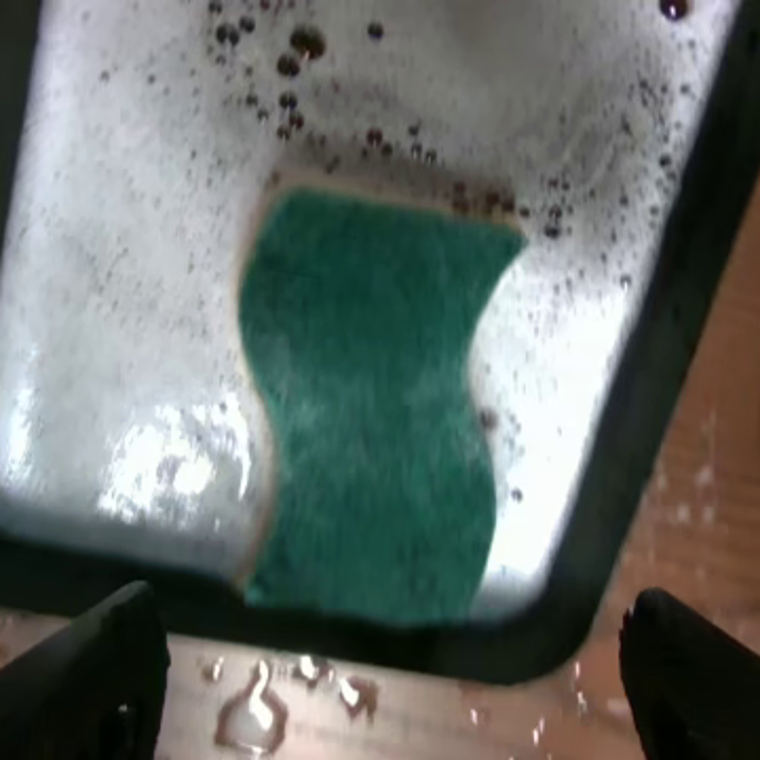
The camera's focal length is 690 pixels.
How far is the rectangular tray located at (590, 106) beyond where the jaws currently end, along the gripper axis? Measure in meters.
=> 0.135
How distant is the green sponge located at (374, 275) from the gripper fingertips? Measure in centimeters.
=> 10.0
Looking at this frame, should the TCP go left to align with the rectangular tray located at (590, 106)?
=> No
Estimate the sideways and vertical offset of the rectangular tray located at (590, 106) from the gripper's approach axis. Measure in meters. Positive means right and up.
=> 0.055, 0.057
